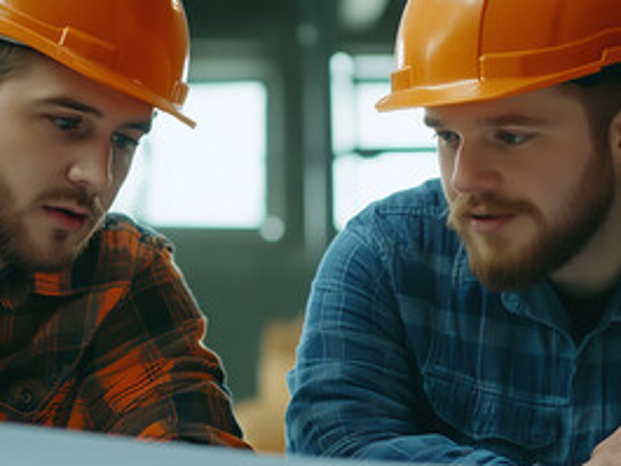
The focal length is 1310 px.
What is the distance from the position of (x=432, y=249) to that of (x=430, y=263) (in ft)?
0.08

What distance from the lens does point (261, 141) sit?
10398 mm

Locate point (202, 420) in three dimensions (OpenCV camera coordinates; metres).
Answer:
(-0.15, 0.26, 1.83)

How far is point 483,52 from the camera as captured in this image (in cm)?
175

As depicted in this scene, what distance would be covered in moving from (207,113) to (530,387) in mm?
8762

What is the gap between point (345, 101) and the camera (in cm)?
958

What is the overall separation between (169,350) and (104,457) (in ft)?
3.88

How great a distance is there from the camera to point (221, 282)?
10.3m

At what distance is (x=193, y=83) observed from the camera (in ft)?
34.3

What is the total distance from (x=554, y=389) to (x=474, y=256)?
8.5 inches

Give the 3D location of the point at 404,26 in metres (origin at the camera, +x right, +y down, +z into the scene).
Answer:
(0.13, -0.30, 1.90)

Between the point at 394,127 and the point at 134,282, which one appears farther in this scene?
the point at 394,127

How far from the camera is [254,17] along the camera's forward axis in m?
10.7

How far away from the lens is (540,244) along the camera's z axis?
70.0 inches

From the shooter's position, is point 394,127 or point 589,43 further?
point 394,127

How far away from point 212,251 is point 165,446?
962cm

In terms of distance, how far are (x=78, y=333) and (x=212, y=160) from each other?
8.37 m

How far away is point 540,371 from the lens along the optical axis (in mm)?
1798

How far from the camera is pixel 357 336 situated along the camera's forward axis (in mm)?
1761

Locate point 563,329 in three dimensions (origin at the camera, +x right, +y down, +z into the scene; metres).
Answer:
(0.34, 0.13, 1.80)

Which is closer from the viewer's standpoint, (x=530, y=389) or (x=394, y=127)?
(x=530, y=389)
